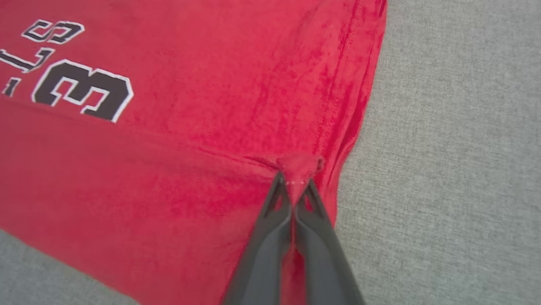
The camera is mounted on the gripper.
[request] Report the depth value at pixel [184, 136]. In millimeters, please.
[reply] 158 millimeters
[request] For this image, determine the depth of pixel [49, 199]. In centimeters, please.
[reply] 15.7 centimeters
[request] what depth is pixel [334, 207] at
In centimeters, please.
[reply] 13.1 centimeters
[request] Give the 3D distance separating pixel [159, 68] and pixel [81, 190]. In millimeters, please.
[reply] 92 millimeters
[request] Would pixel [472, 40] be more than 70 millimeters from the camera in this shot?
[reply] yes
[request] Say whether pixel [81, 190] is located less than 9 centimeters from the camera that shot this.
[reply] no
